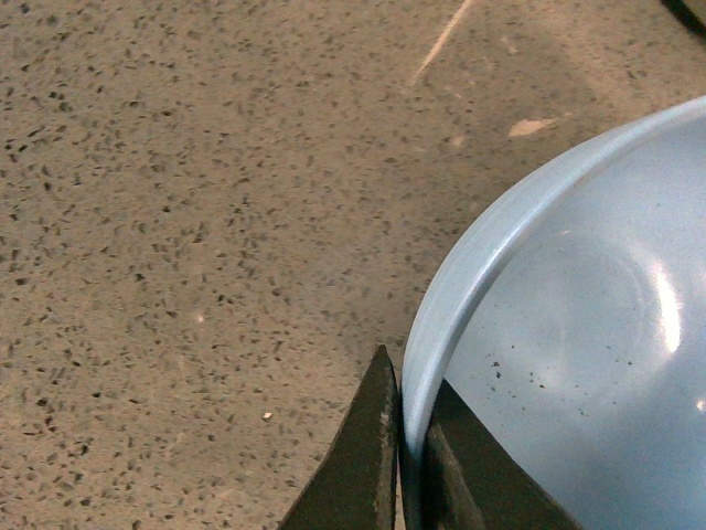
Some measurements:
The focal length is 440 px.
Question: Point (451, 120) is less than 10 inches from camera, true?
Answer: Yep.

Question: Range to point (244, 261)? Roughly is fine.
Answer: Approximately 5 inches.

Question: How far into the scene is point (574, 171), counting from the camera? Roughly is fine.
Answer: Approximately 3 inches.

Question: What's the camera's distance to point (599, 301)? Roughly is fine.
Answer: Approximately 5 inches.

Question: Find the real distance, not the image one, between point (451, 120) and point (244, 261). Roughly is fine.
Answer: Approximately 4 inches.

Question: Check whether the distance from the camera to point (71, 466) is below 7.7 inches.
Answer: Yep.

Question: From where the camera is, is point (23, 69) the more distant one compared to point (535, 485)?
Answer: Yep.

